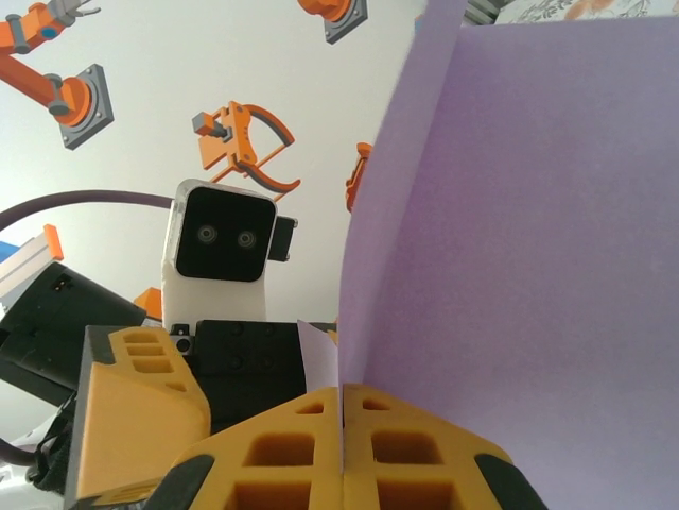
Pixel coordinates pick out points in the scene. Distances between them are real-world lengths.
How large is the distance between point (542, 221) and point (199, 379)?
0.485 ft

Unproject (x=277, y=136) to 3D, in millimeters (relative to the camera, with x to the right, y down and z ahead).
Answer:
(-100, -187, 665)

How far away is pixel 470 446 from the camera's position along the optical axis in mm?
66

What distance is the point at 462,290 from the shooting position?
0.14 metres

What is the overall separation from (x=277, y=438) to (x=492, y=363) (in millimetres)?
87

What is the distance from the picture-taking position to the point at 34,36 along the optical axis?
52.8cm

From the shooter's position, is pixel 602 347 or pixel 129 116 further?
pixel 129 116

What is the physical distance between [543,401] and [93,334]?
0.477 feet

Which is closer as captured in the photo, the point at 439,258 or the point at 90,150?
the point at 439,258

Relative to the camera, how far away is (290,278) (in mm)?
710

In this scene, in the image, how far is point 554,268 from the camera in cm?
13.7

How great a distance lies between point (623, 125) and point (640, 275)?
0.167 feet

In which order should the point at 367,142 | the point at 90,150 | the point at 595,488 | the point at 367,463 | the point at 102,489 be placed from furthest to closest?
the point at 367,142
the point at 90,150
the point at 595,488
the point at 102,489
the point at 367,463

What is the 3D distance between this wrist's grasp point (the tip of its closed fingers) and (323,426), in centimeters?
2.2

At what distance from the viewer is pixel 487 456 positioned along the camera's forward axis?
6.3 cm

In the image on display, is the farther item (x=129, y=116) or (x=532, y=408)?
(x=129, y=116)

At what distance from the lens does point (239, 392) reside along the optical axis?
7.26 inches

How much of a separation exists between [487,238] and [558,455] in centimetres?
7.3

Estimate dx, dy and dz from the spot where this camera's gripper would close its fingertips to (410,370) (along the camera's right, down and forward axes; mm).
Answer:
(22, 3, 41)

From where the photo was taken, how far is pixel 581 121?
0.14 metres

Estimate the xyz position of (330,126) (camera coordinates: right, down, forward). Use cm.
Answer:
(-1.6, -20.8, 68.3)

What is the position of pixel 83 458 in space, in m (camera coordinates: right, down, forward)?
(-0.065, 0.052, 0.105)

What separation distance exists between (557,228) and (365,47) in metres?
0.63

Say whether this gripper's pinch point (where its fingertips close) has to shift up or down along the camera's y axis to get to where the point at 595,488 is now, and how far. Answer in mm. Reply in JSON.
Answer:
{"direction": "down", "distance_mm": 41}

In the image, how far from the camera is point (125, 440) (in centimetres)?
10.5

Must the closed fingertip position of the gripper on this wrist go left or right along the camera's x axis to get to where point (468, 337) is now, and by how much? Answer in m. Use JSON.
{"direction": "right", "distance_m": 0.041}

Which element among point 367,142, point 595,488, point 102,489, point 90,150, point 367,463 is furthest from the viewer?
point 367,142
